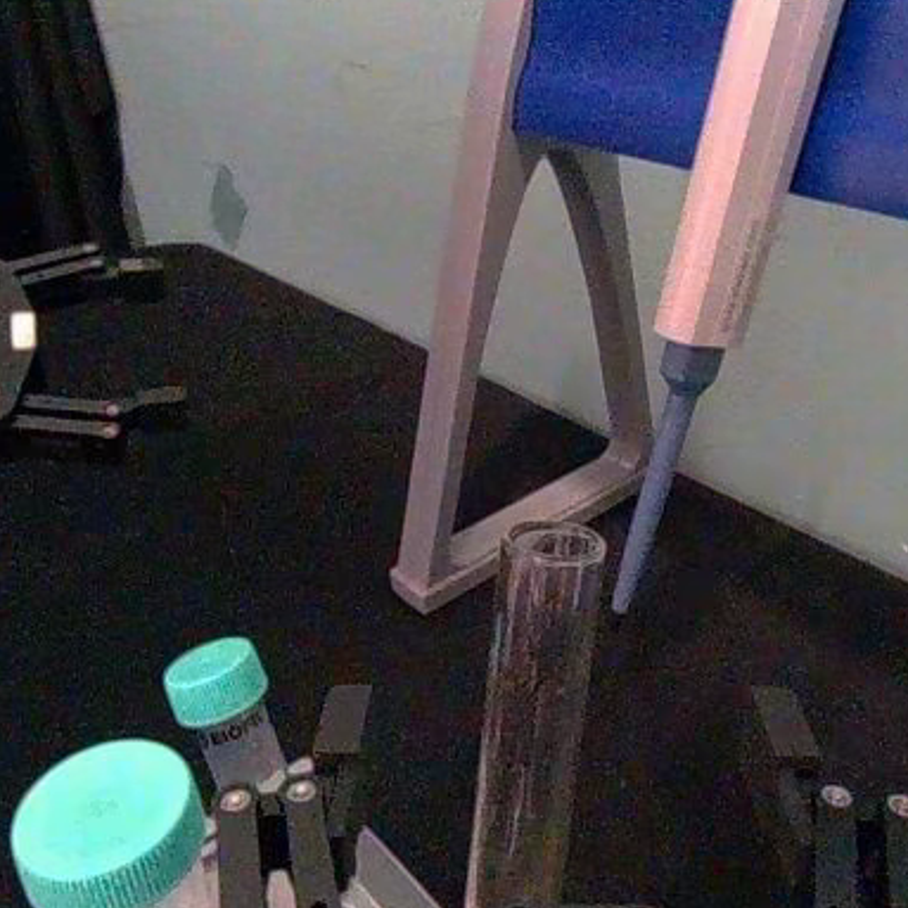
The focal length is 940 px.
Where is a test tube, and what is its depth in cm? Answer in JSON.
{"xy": [553, 560], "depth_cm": 15.3}
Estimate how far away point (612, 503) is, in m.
0.488
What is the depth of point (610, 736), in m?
0.355
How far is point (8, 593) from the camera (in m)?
0.432
